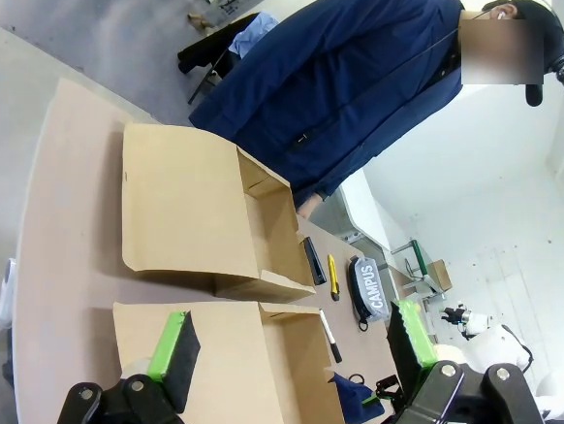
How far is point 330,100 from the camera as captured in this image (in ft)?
2.407

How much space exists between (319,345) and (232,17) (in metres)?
2.733

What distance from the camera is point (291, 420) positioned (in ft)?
1.752

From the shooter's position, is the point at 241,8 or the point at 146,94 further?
the point at 241,8

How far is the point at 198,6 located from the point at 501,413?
3498 mm

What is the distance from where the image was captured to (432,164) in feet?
10.313

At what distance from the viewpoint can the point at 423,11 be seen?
585 millimetres

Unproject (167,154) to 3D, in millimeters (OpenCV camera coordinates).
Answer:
(-159, -80, 467)

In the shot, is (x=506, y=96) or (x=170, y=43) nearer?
(x=170, y=43)

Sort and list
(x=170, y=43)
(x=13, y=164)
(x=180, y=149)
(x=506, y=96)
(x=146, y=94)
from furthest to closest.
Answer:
(x=506, y=96)
(x=170, y=43)
(x=146, y=94)
(x=13, y=164)
(x=180, y=149)

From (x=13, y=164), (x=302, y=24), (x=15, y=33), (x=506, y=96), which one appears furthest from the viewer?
(x=506, y=96)

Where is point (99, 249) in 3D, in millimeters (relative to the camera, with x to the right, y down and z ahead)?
(-213, 43, 370)

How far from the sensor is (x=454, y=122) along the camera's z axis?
2773 mm

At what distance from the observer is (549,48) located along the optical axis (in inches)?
21.75

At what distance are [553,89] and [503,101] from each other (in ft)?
1.959

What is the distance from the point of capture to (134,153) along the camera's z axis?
43.7 centimetres

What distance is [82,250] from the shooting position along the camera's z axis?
35.0cm

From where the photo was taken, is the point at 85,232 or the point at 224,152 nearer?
the point at 85,232

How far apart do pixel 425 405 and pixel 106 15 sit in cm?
230.4

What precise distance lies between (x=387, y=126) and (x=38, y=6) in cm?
176.0

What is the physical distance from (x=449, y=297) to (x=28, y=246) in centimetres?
348.3

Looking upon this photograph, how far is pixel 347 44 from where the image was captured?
65.0 cm

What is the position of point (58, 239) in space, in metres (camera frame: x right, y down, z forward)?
(-0.242, 0.028, 0.328)
